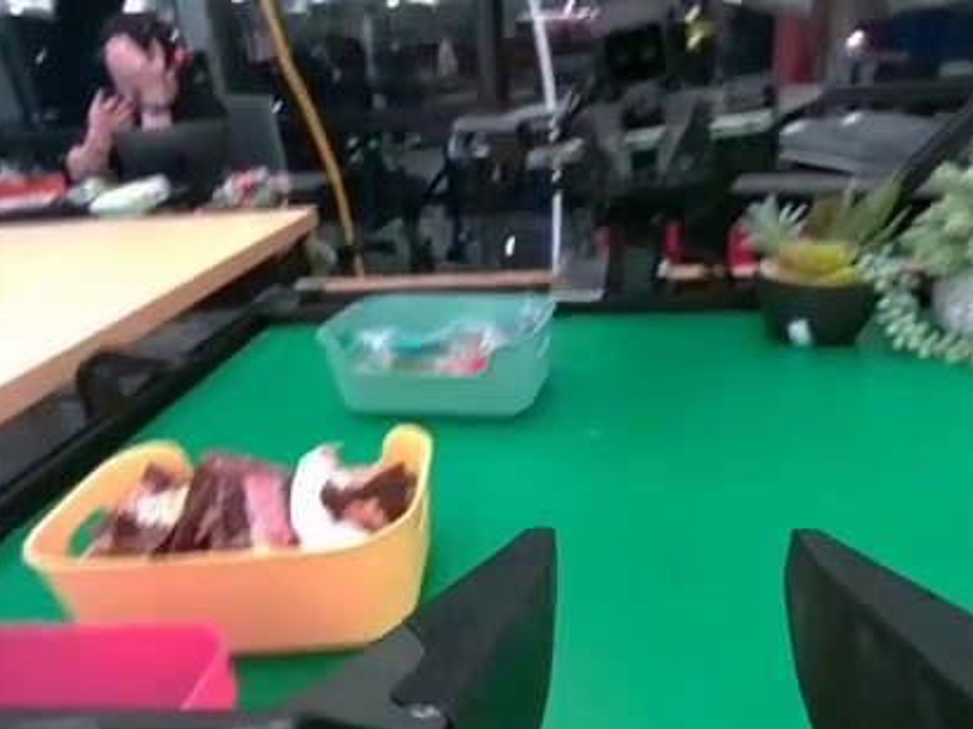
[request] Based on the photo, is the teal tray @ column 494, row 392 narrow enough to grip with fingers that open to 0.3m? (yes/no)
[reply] Yes
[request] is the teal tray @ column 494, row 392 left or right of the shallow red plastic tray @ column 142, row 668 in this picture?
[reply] right
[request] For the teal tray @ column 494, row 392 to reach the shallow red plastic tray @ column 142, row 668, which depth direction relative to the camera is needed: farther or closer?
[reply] closer
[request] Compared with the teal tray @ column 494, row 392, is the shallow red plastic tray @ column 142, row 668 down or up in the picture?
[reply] down
